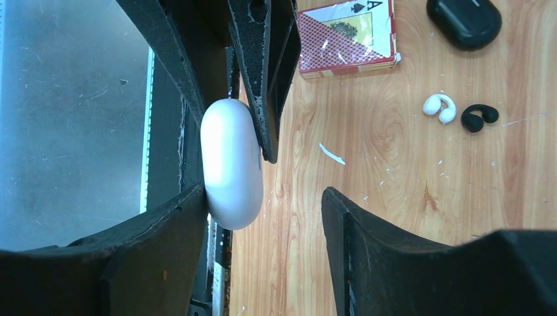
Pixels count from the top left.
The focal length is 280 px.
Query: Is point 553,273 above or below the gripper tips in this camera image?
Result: Point 553,273 appears below the gripper tips in the camera image.
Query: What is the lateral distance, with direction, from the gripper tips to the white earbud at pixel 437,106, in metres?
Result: That's 0.148 metres right.
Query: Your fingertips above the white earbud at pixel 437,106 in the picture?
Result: No.
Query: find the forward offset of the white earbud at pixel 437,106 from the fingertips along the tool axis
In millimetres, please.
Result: Close to 110 millimetres.
